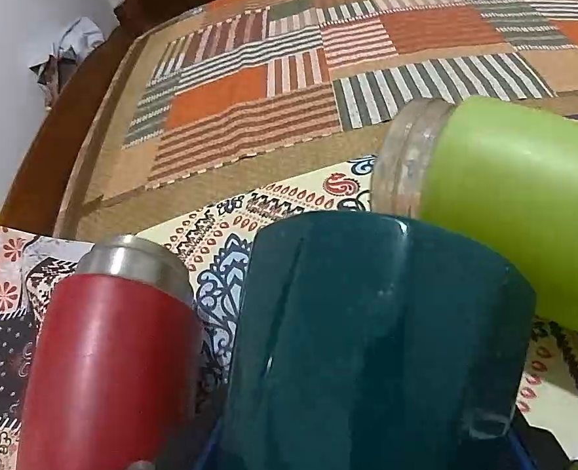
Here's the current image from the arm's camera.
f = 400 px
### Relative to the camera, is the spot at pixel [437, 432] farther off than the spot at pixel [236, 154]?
no

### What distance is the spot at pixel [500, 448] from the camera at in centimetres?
about 7.2 cm

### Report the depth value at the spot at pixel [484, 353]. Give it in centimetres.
about 6.6 cm

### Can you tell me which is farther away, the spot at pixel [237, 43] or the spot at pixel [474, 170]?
the spot at pixel [237, 43]

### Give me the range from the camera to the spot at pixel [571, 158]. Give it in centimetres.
about 8.0 cm

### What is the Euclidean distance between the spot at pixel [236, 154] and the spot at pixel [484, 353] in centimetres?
about 48.5 cm

